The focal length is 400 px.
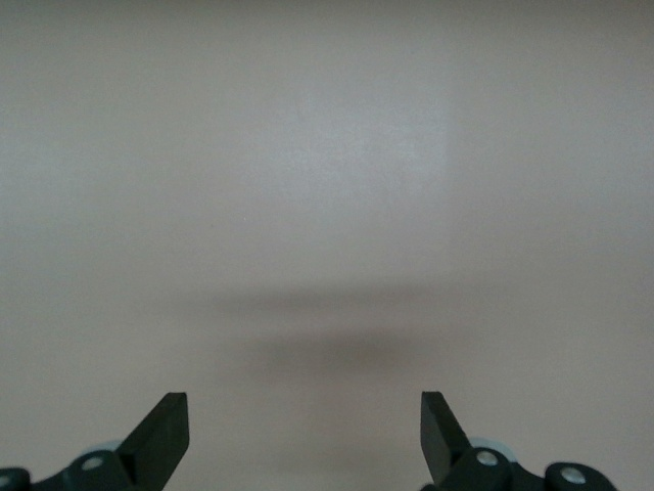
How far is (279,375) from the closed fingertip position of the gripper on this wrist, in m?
0.41

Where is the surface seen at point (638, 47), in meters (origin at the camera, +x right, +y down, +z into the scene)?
(0.391, -0.257, 0.501)

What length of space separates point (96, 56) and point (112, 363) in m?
0.42

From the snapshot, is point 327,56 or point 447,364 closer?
point 327,56

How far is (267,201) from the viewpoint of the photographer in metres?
0.53

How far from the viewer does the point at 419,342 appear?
544mm

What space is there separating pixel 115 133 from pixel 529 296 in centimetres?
60.0

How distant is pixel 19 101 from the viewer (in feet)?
1.73

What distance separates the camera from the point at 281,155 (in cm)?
52.5

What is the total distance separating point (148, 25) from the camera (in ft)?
1.69

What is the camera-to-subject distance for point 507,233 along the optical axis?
0.53m

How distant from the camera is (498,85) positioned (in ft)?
1.67

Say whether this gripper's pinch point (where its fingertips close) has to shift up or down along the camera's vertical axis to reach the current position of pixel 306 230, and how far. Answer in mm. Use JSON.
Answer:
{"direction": "up", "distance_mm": 88}

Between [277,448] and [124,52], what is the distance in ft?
1.91

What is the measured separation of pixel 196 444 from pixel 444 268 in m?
0.43

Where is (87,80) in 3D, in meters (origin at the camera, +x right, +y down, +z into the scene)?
(-0.323, -0.226, 0.523)

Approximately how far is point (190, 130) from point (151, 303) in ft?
0.80

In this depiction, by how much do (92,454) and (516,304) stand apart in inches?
21.01

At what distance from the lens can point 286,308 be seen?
0.55 metres

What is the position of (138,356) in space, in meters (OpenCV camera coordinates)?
(-0.272, 0.151, 0.557)

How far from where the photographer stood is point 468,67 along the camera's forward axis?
508 millimetres

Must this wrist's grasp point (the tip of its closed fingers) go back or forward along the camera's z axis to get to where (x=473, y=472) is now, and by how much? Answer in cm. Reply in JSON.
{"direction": "back", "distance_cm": 6.5}

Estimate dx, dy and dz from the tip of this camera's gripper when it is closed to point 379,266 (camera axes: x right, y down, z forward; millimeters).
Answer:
(77, -40, 371)
